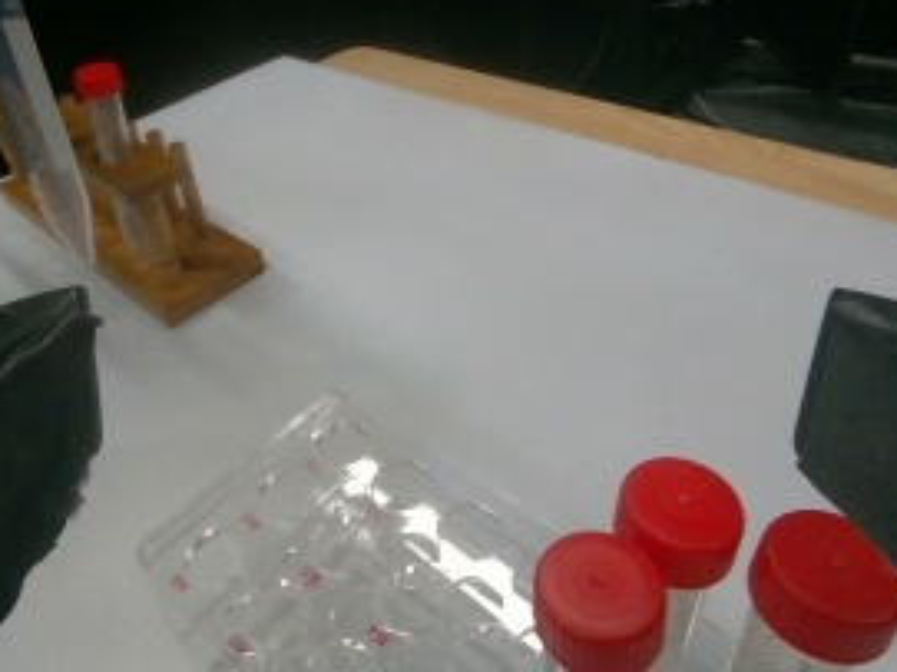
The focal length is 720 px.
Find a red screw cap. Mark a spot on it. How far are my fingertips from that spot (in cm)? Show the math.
Where the fingertips would meet: at (429, 316), depth ≈ 11.2 cm
Red screw cap: at (600, 590), depth ≈ 11.4 cm
Forward = object depth - fingertip depth = 11.4 - 11.2 = 0.2 cm
Right of the fingertips ≈ 2.8 cm
Down from the fingertips ≈ 4.4 cm
Straight-line distance = sqrt(forward^2 + right^2 + down^2) = sqrt(0.2^2 + 2.8^2 + 4.4^2) = 5.2 cm
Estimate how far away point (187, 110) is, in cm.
63.4
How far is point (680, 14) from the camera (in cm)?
173.6
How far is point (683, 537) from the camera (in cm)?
11.9
